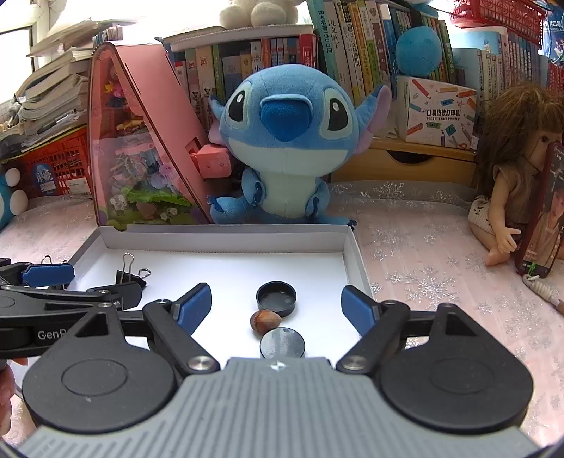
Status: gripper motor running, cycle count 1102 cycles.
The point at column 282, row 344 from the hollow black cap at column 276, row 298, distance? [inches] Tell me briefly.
My estimate is 2 inches.
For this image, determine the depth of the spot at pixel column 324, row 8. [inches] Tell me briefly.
Somewhere near 11 inches.
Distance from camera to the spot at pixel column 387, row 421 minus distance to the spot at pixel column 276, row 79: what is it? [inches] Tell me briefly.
That's about -7 inches.
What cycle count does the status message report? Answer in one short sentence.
The reported cycle count is 1102 cycles.
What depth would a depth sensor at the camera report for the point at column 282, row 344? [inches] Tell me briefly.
About 7 inches.
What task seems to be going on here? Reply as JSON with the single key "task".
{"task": "handling small objects in a white tray with a gripper"}
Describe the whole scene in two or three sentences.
A black gripper with grey parts reaches over a white tray with a grey rim, which holds a few small round items and a binder clip. Behind the tray sits a blue plush toy with big ears, next to a slanted pink case. Rows of books, a small box, a doll and other odds and ends fill the background.
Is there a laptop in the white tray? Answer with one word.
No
